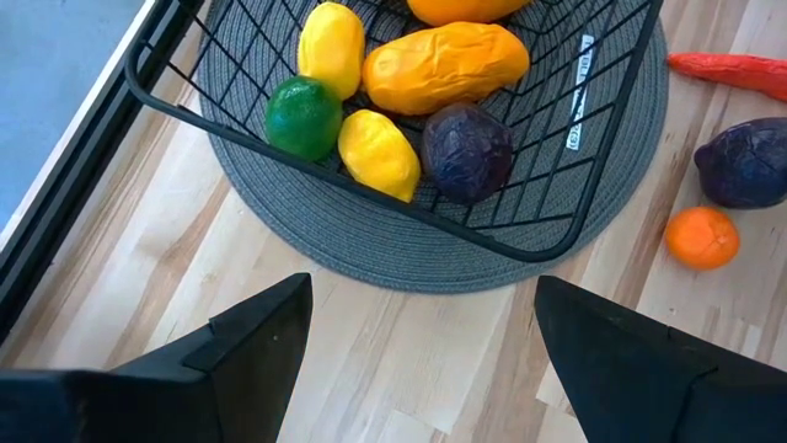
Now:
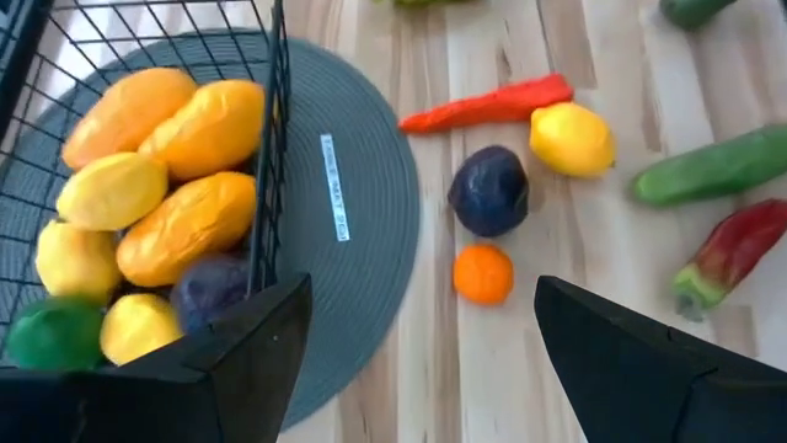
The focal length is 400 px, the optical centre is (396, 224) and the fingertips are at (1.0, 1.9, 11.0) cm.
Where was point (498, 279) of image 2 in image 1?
[725, 250]
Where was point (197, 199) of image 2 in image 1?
[471, 42]
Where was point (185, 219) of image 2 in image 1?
[453, 57]
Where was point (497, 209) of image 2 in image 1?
[765, 185]
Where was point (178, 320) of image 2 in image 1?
[427, 153]
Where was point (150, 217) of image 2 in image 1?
[415, 37]
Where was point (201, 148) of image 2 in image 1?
out of view
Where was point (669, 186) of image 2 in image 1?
out of view
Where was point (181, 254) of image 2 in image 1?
[435, 90]
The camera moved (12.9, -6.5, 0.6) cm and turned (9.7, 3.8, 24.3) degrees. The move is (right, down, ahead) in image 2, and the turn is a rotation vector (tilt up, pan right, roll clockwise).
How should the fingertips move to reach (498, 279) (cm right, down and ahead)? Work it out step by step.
Match in image 1: (725, 250)
Lens distortion: small
Corrected for the turn = (725, 250) rotated by (-9.7, -3.8, -24.3) degrees = (679, 187)
Parallax in x = 679 - 498 = 181 px
Pixels from centre = 679 - 396 = 283 px
Depth = (focal length · move right - pixels from centre · move ahead) / parallax = (400 · 12.9 - 283 · 0.6) / 181 = (5160 - 169.8) / 181 = 4990.2 / 181 = 27.6 cm
Right of the camera = (x - centre x) · depth / focal length = (498 - 396) · 27.6 / 400 = 7.0 cm
Down from the camera = (y - centre y) · depth / focal length = (279 - 224) · 27.6 / 400 = 3.8 cm
From the fingertips = (right, down, depth) - fingertips = (7.0, 3.8, 27.6) - (1.0, 1.9, 11.0) = (6.0, 1.9, 16.6) cm
Between the fingers? no
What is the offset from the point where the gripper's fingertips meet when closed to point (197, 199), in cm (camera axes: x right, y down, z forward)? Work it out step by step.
Match in image 1: (471, 42)
Lens distortion: small
Corrected for the turn = (471, 42) rotated by (-9.7, -3.8, -24.3) degrees = (378, 109)
Parallax in x = 378 - 197 = 181 px
Pixels from centre = 378 - 396 = -18 px
Depth = (focal length · move right - pixels from centre · move ahead) / parallax = (400 · 12.9 - (-18) · 0.6) / 181 = (5160 - (-10.8)) / 181 = 5170.8 / 181 = 28.6 cm
Right of the camera = (x - centre x) · depth / focal length = (197 - 396) · 28.6 / 400 = -14.2 cm
Down from the camera = (y - centre y) · depth / focal length = (199 - 224) · 28.6 / 400 = -1.8 cm
From the fingertips = (right, down, depth) - fingertips = (-14.2, -1.8, 28.6) - (1.0, 1.9, 11.0) = (-15.2, -3.7, 17.6) cm
Between the fingers? no
